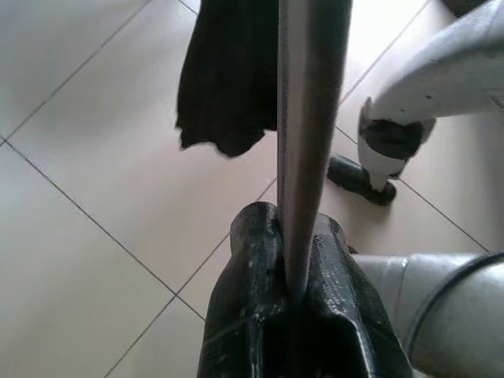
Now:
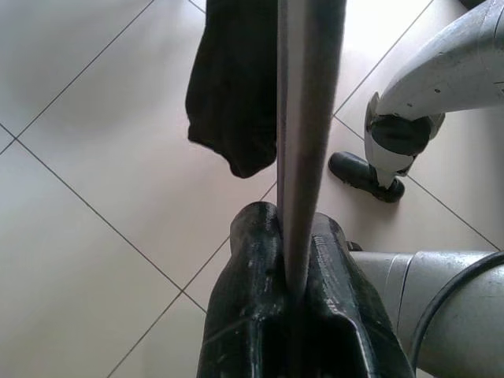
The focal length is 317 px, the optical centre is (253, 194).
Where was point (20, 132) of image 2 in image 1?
[10, 134]
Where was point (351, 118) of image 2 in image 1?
[345, 122]
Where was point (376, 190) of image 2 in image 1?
[369, 193]
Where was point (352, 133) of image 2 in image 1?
[345, 137]
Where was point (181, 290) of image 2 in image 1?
[175, 294]
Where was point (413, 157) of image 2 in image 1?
[404, 160]
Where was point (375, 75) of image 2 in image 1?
[367, 80]
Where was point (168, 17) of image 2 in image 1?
[162, 20]
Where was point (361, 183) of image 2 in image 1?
[355, 187]
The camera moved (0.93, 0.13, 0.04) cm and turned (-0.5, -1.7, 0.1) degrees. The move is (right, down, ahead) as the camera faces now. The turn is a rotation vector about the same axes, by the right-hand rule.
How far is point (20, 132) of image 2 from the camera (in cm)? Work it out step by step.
Same point in image 1: (10, 134)
Lens distortion: small
Corrected for the turn = (10, 134) rotated by (0.5, 1.7, -0.1) degrees = (24, 133)
Disparity in x = 24 - 20 = 4 px, too small to triangulate
Estimated depth ~ 78.7 cm
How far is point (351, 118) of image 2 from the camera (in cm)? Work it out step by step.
Same point in image 1: (345, 122)
Lens distortion: small
Corrected for the turn = (345, 122) rotated by (0.5, 1.7, -0.1) degrees = (355, 118)
Disparity in x = 355 - 351 = 4 px, too small to triangulate
Estimated depth ~ 81.5 cm
